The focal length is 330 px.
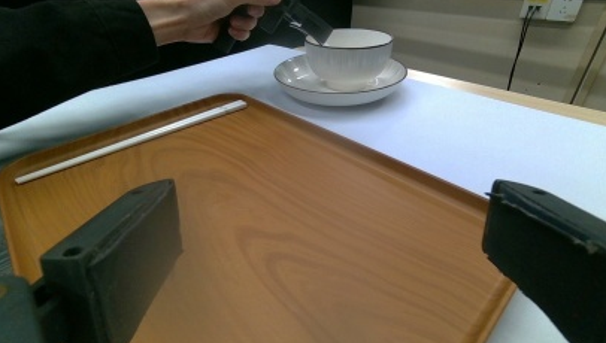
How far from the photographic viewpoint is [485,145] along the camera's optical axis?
1.077 feet

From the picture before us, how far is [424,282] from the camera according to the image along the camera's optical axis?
0.20 m

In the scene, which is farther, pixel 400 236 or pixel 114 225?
pixel 400 236

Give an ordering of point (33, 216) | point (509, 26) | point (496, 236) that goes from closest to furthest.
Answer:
point (496, 236), point (33, 216), point (509, 26)

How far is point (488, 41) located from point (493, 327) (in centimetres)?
150.7

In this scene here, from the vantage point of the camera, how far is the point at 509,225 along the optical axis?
8.2 centimetres

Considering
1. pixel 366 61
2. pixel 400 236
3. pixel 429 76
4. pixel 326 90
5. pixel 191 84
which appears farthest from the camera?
pixel 429 76

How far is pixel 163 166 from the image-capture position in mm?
310

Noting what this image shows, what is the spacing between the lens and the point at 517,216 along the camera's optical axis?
0.08 metres

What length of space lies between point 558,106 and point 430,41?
121.5cm

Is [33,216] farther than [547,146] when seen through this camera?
No

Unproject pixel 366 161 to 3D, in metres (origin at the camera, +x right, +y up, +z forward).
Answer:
(0.059, 0.009, 0.301)

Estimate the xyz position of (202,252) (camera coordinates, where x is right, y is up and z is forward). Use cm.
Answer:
(-6.9, -5.6, 22.2)

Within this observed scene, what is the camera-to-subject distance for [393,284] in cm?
19.6

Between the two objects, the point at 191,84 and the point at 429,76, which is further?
the point at 429,76

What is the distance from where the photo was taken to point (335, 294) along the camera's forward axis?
0.19 metres

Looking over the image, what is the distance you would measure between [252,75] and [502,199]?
494 mm

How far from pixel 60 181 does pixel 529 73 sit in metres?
1.59

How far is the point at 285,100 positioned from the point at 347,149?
15.7cm

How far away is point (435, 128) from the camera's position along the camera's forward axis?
359mm

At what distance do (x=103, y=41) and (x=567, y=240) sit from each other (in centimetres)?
40.3

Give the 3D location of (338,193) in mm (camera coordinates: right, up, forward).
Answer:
(29, -18, 268)

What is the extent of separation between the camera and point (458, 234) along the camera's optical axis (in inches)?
8.92
